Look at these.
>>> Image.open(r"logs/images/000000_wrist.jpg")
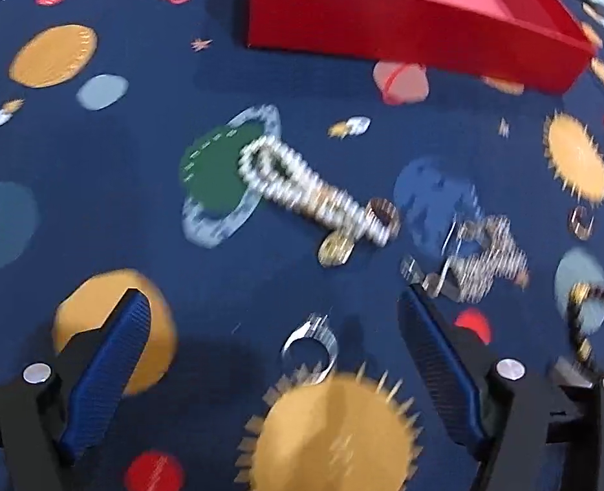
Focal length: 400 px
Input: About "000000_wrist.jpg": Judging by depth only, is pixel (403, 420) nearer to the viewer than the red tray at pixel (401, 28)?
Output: Yes
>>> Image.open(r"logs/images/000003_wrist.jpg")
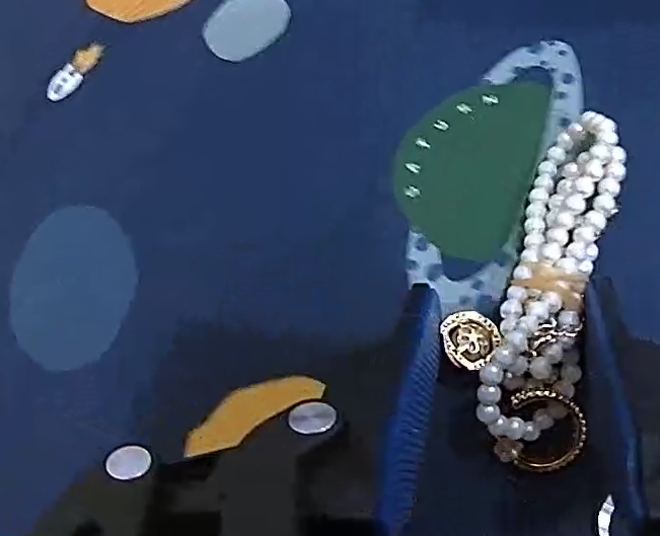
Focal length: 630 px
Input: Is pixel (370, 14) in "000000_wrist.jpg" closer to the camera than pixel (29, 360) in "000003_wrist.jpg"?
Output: No
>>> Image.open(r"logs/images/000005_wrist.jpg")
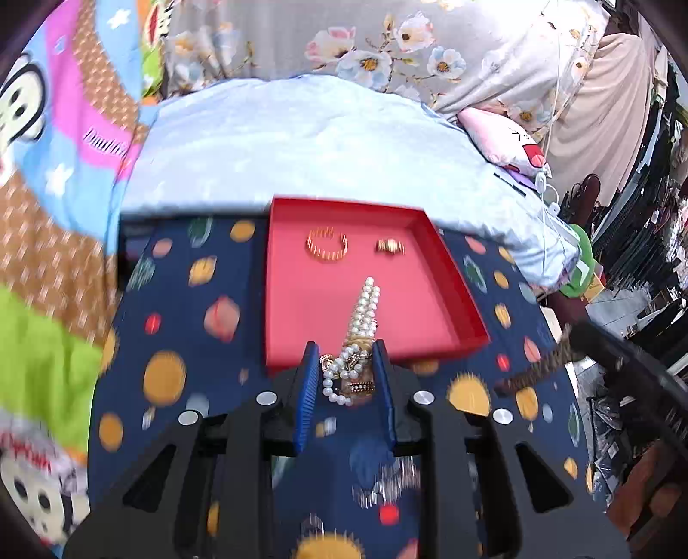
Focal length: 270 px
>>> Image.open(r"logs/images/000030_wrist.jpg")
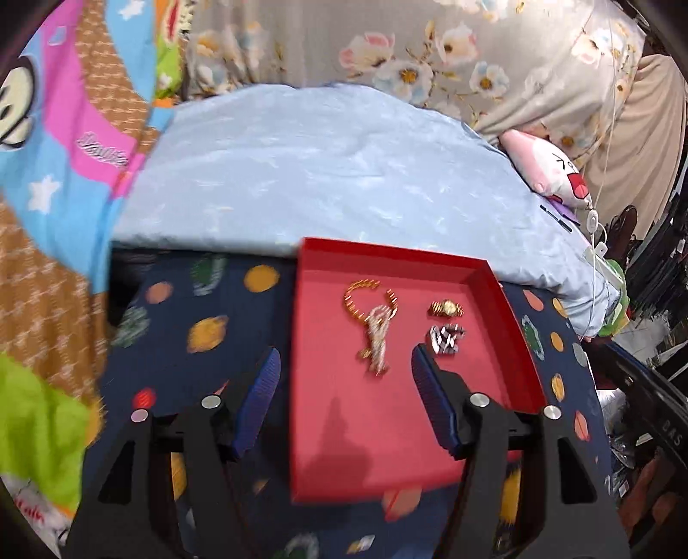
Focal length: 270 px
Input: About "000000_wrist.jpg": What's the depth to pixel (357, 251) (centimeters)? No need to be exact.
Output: 17
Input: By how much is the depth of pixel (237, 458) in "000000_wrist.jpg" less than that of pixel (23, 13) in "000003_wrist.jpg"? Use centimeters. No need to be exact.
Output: 6
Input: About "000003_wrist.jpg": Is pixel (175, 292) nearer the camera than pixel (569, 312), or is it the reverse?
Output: pixel (569, 312)
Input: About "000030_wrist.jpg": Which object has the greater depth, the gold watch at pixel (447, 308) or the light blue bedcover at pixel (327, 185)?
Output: light blue bedcover
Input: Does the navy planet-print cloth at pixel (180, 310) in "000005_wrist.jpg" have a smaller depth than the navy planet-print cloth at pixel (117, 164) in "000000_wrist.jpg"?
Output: No
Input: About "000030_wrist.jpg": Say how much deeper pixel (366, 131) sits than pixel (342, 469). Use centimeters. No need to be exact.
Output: 43
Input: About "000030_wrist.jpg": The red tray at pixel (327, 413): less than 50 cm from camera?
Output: Yes
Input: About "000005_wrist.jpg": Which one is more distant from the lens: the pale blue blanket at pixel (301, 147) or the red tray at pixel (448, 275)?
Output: pale blue blanket
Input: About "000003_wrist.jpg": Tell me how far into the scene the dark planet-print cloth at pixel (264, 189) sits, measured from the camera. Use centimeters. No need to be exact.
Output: 15
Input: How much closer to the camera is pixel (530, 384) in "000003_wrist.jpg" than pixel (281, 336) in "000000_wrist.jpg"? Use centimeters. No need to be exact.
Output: 3
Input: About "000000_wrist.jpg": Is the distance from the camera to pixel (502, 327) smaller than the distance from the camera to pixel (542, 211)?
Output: Yes
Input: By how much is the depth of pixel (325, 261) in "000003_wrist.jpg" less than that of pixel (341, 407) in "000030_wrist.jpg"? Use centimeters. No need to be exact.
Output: 7
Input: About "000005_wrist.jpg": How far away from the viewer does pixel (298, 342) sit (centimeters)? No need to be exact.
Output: 27
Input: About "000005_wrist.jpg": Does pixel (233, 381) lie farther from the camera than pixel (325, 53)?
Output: No
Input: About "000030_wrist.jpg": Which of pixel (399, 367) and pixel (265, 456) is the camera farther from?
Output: pixel (399, 367)
